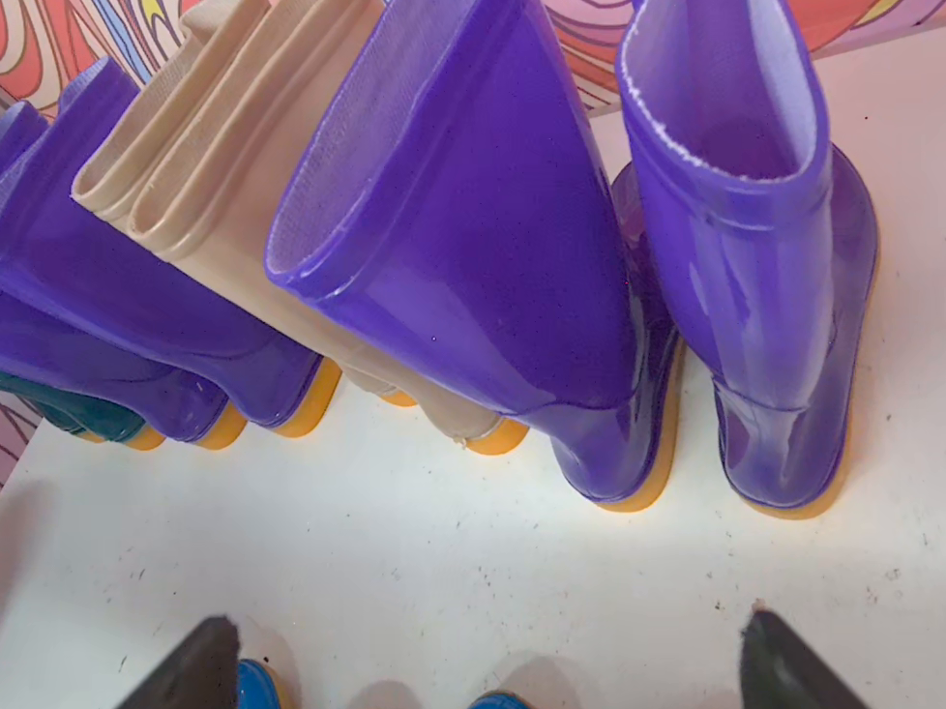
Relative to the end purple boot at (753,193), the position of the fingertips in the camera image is lower.
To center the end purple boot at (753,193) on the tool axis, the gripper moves 0.053 m right and 0.043 m up.
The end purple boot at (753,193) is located 0.094 m from the end effector's fingertips.
